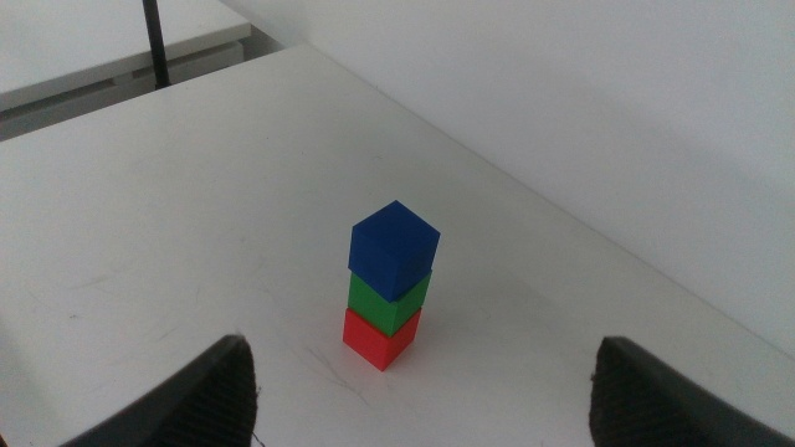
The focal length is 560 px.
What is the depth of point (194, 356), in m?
0.513
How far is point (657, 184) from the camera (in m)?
0.625
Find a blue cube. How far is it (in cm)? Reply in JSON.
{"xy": [393, 240], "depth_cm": 42.6}
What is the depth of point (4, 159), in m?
0.649
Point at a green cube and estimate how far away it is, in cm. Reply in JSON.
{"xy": [385, 314], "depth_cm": 47.4}
